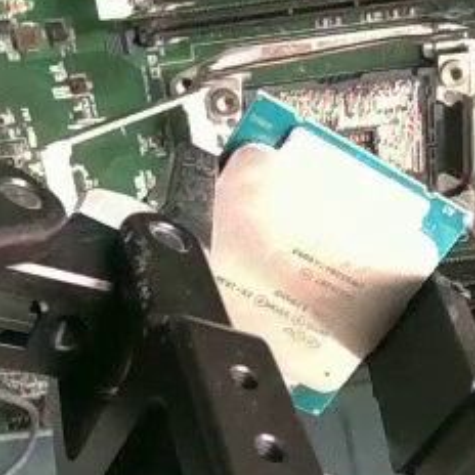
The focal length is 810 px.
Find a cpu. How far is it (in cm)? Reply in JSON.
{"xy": [332, 248], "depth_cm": 14.4}
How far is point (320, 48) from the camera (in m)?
0.25
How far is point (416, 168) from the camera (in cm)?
26.4
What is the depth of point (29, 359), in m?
0.10
